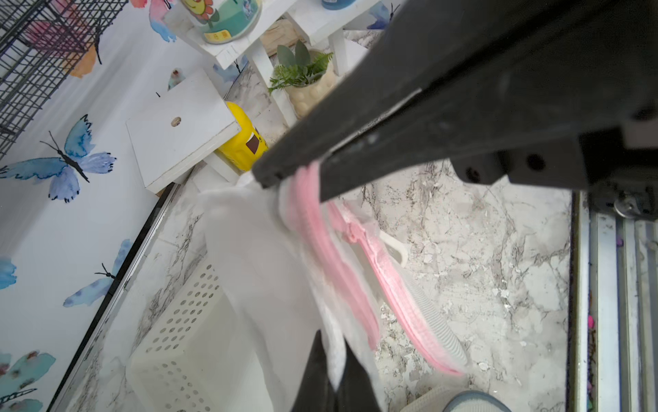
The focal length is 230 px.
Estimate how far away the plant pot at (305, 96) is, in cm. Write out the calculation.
True span ≈ 9.3 cm
Opposite edges: (292, 103), (336, 77)
Span in the image = √((336 − 292)² + (103 − 77)²) = 51 px
Depth = focal length × true span ÷ span in the image = 230 × 9.3 ÷ 51 = 41.9 cm
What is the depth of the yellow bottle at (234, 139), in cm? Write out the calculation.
True span ≈ 7.0 cm
Opposite edges: (222, 153), (251, 121)
Span in the image = √((251 − 222)² + (153 − 121)²) = 43 px
Depth = focal length × true span ÷ span in the image = 230 × 7.0 ÷ 43 = 37.4 cm
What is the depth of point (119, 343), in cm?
41.5
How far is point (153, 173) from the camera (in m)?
0.315
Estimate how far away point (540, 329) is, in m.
0.305
